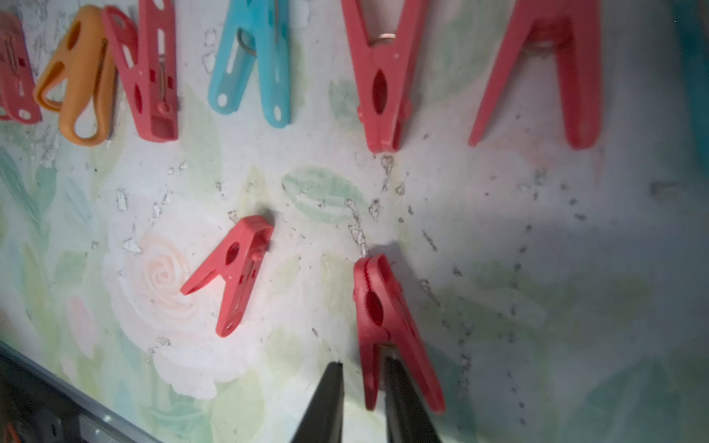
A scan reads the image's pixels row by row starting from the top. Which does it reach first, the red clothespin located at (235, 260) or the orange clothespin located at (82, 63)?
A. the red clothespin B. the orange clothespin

B. the orange clothespin

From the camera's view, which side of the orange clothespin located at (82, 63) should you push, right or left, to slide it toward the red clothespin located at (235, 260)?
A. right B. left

B. left

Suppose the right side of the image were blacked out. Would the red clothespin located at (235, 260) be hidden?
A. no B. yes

A. no

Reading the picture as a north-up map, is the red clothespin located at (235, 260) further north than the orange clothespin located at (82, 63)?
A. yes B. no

B. no

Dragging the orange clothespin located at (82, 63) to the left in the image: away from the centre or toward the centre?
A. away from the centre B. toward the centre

A. away from the centre

